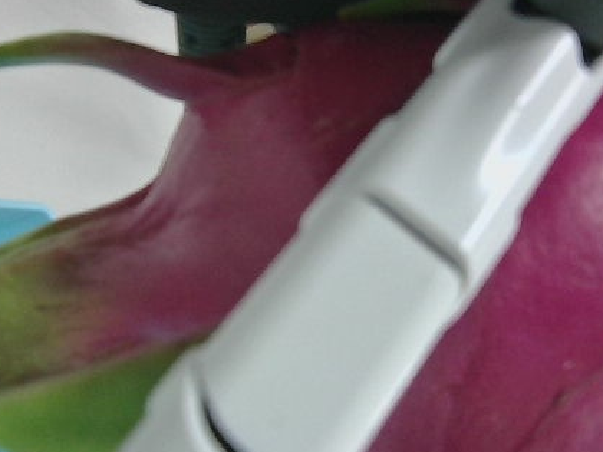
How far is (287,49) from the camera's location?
3.91 inches

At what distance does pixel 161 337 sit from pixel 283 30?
51 mm

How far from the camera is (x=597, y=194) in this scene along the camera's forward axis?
0.276 ft

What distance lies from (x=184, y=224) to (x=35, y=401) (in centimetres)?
3.2

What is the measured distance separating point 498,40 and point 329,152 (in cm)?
2.7

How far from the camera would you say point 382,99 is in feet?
0.299

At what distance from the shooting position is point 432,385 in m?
0.084

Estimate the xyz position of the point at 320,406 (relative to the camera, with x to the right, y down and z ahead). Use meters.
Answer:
(0.002, 0.017, 0.065)

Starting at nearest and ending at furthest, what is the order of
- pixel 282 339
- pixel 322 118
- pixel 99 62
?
pixel 282 339, pixel 322 118, pixel 99 62

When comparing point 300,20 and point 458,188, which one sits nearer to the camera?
point 458,188

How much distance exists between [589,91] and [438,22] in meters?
0.027

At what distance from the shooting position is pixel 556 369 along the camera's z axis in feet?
0.272

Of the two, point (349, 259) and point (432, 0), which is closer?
point (349, 259)

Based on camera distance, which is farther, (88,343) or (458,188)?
(88,343)

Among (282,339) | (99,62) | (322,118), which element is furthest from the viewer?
(99,62)

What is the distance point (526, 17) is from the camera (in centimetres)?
7.4

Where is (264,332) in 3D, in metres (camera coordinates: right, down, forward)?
(-0.004, 0.011, 0.067)

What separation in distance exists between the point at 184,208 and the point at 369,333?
4.1 cm

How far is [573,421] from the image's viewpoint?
8.3cm

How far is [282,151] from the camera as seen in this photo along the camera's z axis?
0.304 feet

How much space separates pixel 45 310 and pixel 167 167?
2.8 cm

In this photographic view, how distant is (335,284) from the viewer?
6.7 centimetres

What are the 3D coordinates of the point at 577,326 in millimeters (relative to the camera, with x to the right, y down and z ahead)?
(35, 13, 83)
